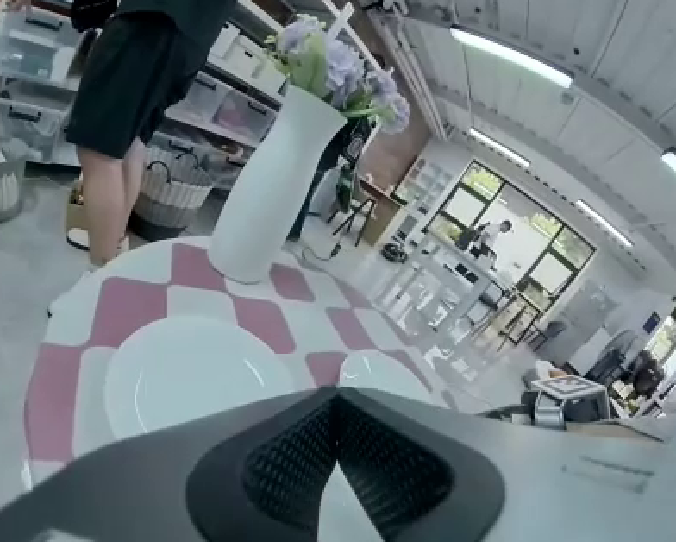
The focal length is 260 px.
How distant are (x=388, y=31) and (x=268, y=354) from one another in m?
3.761

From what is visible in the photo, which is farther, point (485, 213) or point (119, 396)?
point (485, 213)

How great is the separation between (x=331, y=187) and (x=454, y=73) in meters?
2.568

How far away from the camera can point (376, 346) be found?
1.261 ft

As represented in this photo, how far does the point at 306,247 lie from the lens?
7.551 feet

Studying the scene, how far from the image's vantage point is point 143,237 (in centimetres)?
115.3

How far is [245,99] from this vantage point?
1586mm

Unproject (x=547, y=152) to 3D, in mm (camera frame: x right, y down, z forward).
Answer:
(3235, -1806, 3193)

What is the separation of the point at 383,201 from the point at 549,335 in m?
4.321

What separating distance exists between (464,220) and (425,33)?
3.385m

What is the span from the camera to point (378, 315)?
0.470m

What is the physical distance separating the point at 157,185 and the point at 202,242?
96.7 centimetres

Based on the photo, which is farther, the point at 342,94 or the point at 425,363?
the point at 425,363

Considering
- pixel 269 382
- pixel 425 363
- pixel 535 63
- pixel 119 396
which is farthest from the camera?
pixel 535 63

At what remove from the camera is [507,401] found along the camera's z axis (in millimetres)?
2085

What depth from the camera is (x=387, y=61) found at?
119.14 inches

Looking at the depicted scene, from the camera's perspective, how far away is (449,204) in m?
4.984

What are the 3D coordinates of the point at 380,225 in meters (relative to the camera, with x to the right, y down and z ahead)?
(0.589, -0.637, 3.572)

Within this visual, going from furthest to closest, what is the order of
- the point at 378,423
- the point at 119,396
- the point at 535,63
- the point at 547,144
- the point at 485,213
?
the point at 485,213 > the point at 547,144 > the point at 535,63 > the point at 119,396 > the point at 378,423

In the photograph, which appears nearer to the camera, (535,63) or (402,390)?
(402,390)

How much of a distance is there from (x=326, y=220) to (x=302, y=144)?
3.260m

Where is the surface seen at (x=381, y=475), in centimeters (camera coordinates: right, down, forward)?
(1.6, 7.1, 7.7)

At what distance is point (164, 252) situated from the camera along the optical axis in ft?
0.912
